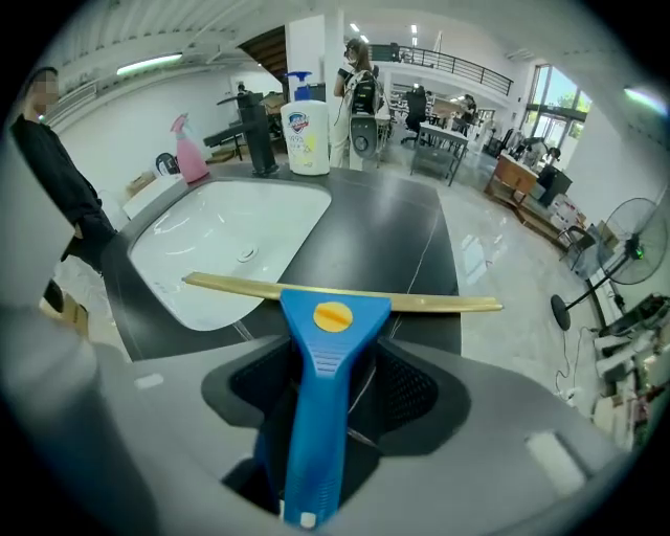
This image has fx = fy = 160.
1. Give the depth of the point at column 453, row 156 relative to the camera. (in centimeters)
186.0 cm
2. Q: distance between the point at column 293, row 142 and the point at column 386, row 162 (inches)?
111.7 in
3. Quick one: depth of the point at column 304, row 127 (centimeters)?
24.0 cm
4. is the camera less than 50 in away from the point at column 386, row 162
no
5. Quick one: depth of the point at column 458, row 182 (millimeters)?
2091 mm
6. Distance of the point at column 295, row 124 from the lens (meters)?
0.234 m
